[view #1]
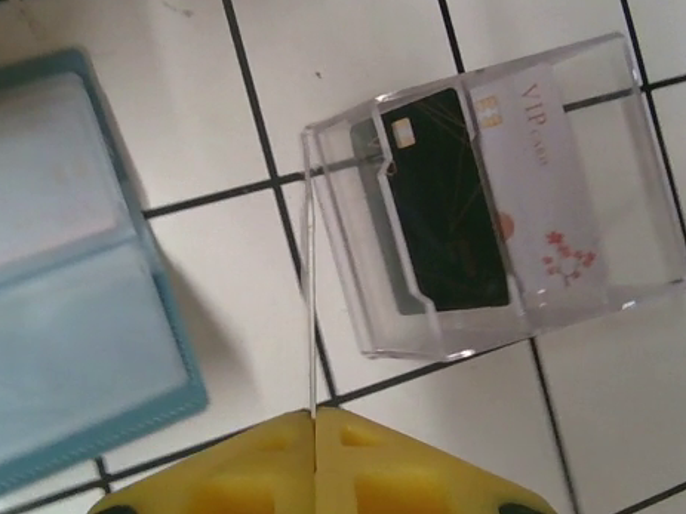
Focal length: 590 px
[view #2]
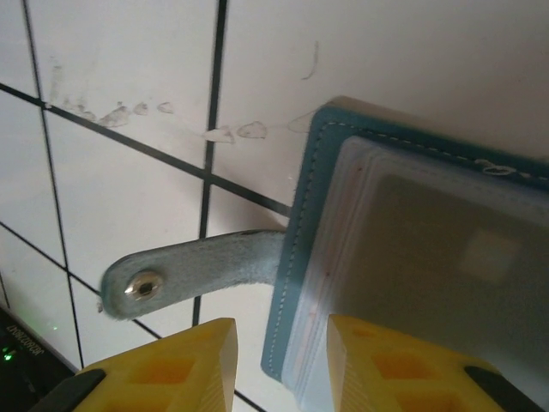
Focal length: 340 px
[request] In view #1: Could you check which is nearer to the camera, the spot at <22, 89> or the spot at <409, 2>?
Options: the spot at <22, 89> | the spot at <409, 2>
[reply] the spot at <22, 89>
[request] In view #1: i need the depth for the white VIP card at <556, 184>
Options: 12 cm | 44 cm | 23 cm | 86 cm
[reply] 23 cm
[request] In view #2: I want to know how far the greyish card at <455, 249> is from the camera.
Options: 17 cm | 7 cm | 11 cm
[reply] 7 cm
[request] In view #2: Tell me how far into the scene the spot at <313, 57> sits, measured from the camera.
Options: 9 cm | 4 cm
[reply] 9 cm
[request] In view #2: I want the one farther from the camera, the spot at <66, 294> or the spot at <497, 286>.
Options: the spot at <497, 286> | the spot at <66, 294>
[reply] the spot at <66, 294>
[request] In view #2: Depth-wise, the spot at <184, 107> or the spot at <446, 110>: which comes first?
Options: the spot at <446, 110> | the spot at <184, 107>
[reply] the spot at <446, 110>
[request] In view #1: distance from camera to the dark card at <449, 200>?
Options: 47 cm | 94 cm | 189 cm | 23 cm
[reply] 23 cm
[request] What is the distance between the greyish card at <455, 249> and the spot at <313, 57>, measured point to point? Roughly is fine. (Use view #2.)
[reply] 6 cm
